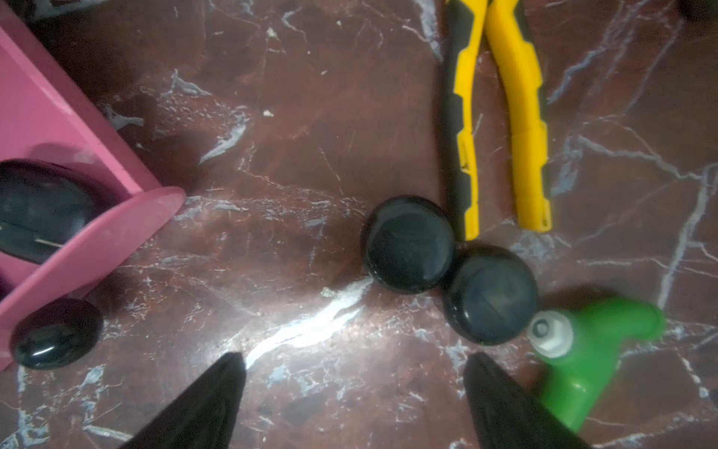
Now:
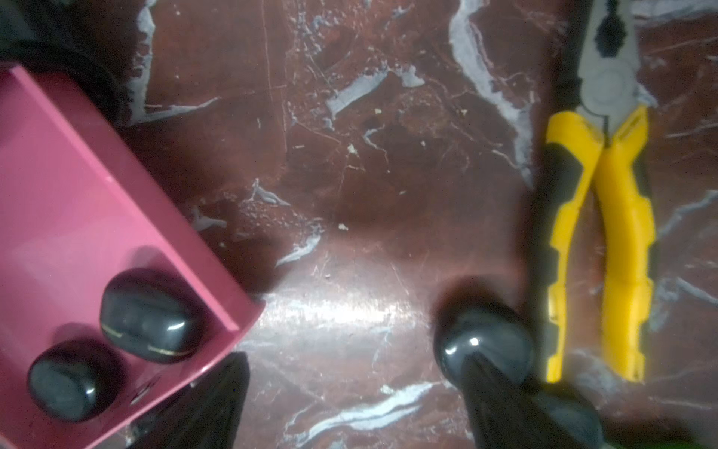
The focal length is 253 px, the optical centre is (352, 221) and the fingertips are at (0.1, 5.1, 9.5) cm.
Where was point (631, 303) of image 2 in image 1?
[530, 149]
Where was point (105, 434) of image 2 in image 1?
out of view
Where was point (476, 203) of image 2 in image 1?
[394, 78]
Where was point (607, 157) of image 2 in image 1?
[492, 7]
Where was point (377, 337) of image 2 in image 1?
[312, 232]
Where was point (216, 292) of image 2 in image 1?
[119, 156]
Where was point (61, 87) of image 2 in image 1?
out of view
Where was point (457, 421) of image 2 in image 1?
[403, 317]
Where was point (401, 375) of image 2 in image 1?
[341, 272]
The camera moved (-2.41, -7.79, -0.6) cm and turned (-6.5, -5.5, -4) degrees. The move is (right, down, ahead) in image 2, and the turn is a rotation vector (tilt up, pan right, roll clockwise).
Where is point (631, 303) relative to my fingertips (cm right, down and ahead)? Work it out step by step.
Match in image 1: (530, 149)
Lens distortion: small
Corrected for the turn = (530, 149) rotated by (6.5, 5.5, 4) degrees = (584, 125)
Shift in y = 125 - 303 = -178 px
Pixels from centre = 125 - 221 = -96 px
Depth = (focal length * move down - pixels from centre * move ahead) / shift = (253 * (-7.79) - (-96) * (-0.6)) / (-178) = (-1970.87 - 57.6) / (-178) = -2028.47 / (-178) = 11.4 cm
Right of the camera ≈ 12.7 cm
Down from the camera ≈ 3.5 cm
Offset = (right, down, depth) - fingertips = (12.7, 3.5, 11.4) - (0.1, 5.1, 9.5) = (12.6, -1.6, 1.9) cm
Between the fingers? no
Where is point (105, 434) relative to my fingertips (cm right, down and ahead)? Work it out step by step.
Match in image 1: out of view, so can't triangulate
Depth by eye ≈ 12.6 cm
Right of the camera ≈ -12.3 cm
Down from the camera ≈ 10.0 cm
Offset = (right, down, depth) - fingertips = (-12.3, 10.0, 12.6) - (0.1, 5.1, 9.5) = (-12.4, 4.9, 3.1) cm
Between the fingers? no
